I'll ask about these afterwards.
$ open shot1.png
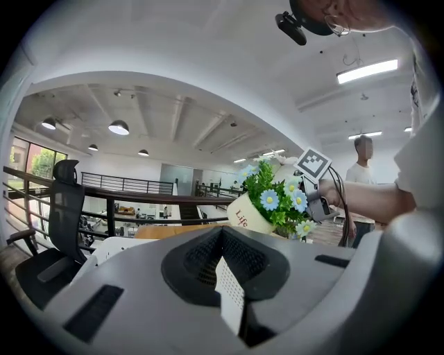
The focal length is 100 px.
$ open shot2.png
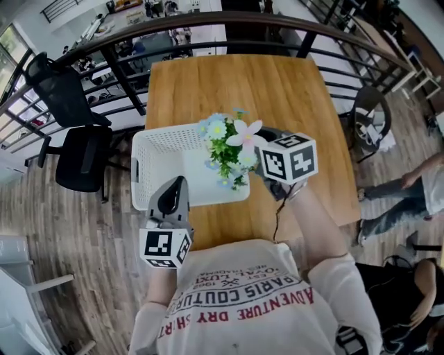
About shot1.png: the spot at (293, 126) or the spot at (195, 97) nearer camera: the spot at (195, 97)
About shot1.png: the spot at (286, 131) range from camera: 1.72 m
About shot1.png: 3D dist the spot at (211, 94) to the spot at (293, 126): 2.00 m
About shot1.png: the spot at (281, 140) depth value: 1.86 m
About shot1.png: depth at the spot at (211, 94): 1.01 m
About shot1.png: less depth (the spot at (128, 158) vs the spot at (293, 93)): the spot at (293, 93)
